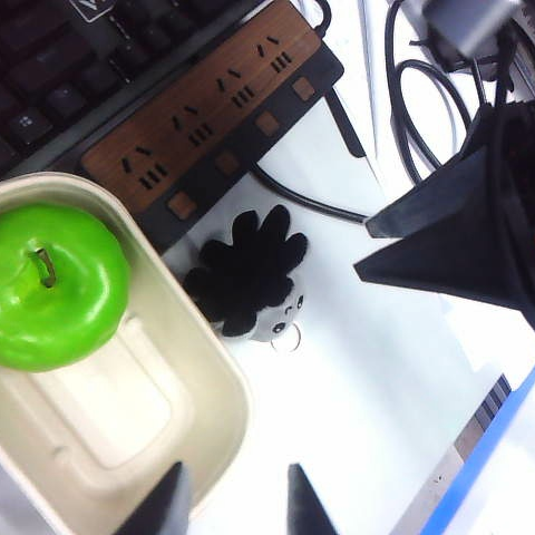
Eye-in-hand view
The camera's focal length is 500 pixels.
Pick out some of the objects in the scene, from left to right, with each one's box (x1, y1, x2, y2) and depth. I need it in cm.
- brown wooden power strip: [81, 0, 321, 215]; 29.1 cm
- black plush keychain: [184, 205, 308, 341]; 29.3 cm

